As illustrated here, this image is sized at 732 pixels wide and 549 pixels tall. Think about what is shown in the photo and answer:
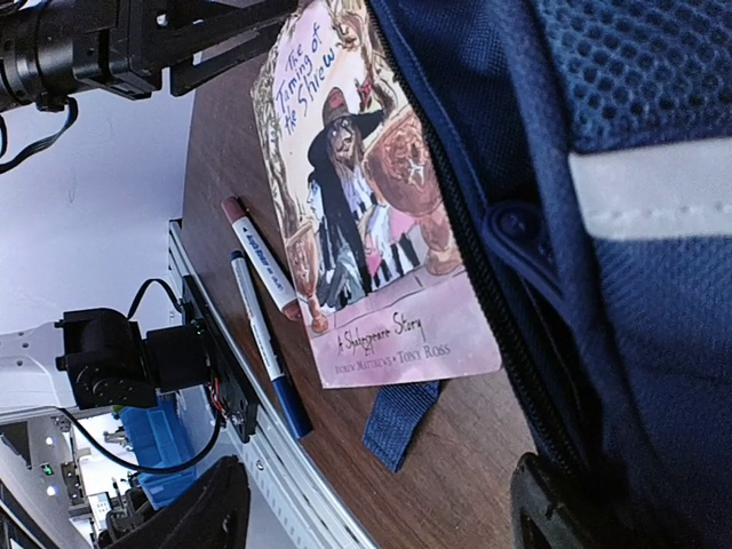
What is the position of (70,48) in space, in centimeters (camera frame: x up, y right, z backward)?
(10.6, -14.2, -12.3)

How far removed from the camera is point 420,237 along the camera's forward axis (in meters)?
0.13

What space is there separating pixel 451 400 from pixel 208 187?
0.972 feet

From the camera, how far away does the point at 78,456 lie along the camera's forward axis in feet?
8.70

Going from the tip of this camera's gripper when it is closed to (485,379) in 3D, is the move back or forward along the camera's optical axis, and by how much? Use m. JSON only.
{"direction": "forward", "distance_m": 0.035}

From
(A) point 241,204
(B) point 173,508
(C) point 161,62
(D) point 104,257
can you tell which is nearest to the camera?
(B) point 173,508

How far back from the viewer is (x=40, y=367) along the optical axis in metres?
0.22

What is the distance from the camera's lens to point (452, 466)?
5.63 inches

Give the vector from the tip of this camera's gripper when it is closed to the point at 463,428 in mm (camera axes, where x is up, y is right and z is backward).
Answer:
(-5, 33, -45)

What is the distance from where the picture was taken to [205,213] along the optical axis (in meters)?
0.35

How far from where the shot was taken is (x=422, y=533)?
0.530ft

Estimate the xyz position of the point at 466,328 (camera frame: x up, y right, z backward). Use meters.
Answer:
(-0.018, 0.031, -0.123)

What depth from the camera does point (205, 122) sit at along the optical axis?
1.098ft

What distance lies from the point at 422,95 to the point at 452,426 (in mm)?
118

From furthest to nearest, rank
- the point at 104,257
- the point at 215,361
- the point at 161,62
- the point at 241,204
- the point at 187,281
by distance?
the point at 104,257 → the point at 187,281 → the point at 215,361 → the point at 241,204 → the point at 161,62

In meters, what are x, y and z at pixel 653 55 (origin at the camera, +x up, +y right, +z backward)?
(0.031, 0.040, -0.039)

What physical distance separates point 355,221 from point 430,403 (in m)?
0.08

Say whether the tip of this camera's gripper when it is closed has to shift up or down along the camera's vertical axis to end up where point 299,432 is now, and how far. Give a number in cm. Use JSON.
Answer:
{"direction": "down", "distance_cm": 4.6}

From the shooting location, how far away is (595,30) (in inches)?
1.71

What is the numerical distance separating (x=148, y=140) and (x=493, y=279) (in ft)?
1.54

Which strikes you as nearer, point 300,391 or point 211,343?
point 300,391

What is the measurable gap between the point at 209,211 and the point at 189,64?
16.6 centimetres

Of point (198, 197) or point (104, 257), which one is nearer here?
point (198, 197)

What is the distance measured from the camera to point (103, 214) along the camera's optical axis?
0.42 metres

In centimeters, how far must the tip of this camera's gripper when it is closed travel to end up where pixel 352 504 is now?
14.5

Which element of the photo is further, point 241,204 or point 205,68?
point 241,204

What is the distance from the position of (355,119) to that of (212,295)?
27.3 centimetres
